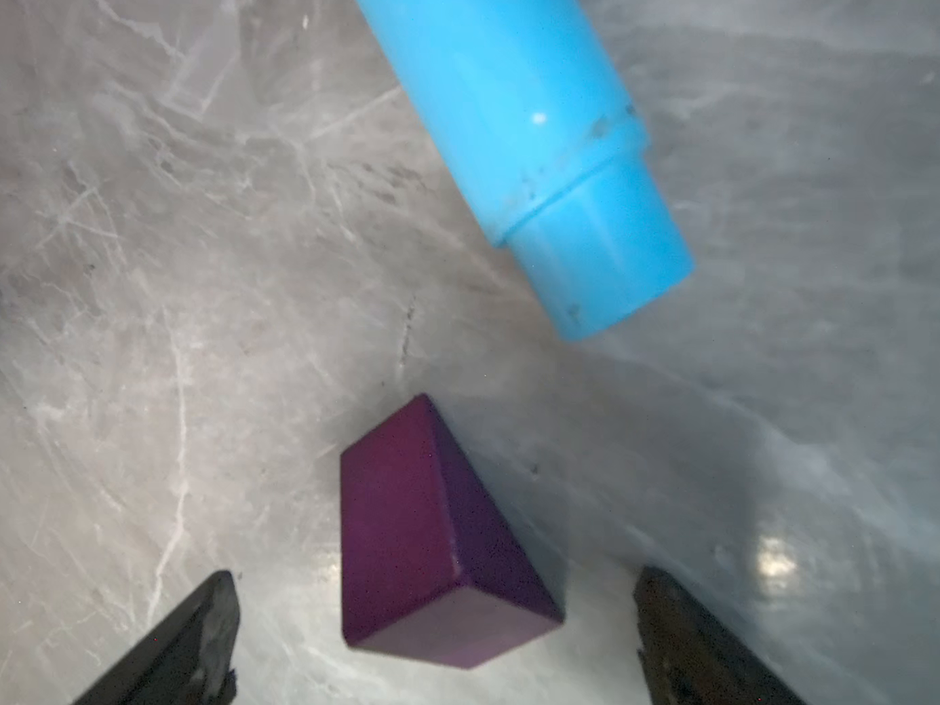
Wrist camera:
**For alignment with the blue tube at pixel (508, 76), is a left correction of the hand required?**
No

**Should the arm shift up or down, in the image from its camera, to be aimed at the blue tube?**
Up

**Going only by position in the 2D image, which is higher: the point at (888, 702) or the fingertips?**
The fingertips

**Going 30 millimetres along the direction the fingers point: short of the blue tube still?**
No

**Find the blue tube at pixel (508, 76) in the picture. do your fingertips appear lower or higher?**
Lower

